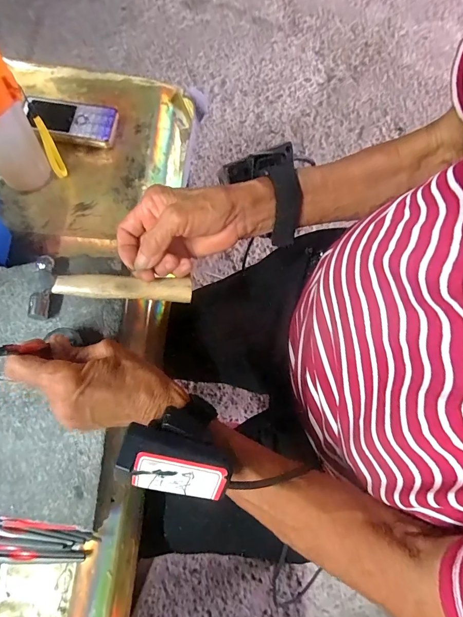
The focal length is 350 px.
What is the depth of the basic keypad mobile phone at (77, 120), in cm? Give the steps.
Edge pixels: (25, 112), (117, 125)
Physical size parallel to the image plane ~ 12.0 cm
Size in pixels = sqrt((117 - 25)**2 + (125 - 112)**2) = 93 px
Depth = focal length * physical size / size in pixels = 350 * 12.0 / 93 = 45.2 cm
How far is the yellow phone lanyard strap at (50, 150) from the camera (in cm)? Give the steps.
Edge pixels: (35, 116), (64, 178)
Physical size parallel to the image plane ~ 8.0 cm
Size in pixels = sqrt((64 - 35)**2 + (178 - 116)**2) = 68 px
Depth = focal length * physical size / size in pixels = 350 * 8.0 / 68 = 41.2 cm
